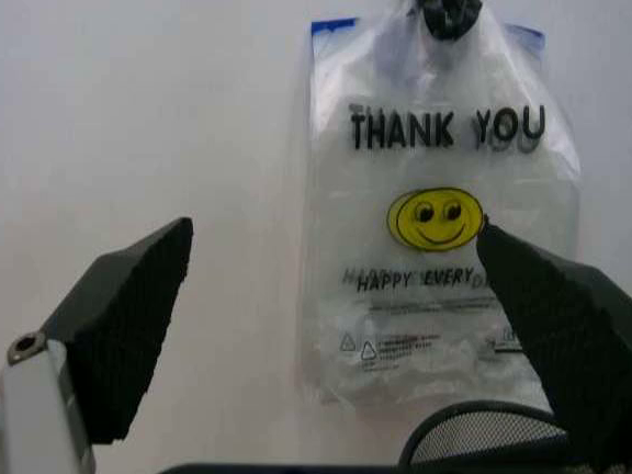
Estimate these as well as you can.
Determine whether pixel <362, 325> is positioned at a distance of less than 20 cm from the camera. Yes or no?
no
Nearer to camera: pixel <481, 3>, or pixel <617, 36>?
pixel <481, 3>
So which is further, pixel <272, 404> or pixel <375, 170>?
pixel <272, 404>
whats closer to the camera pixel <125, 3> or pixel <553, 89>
pixel <125, 3>
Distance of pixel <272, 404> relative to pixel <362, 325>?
about 16.8 cm
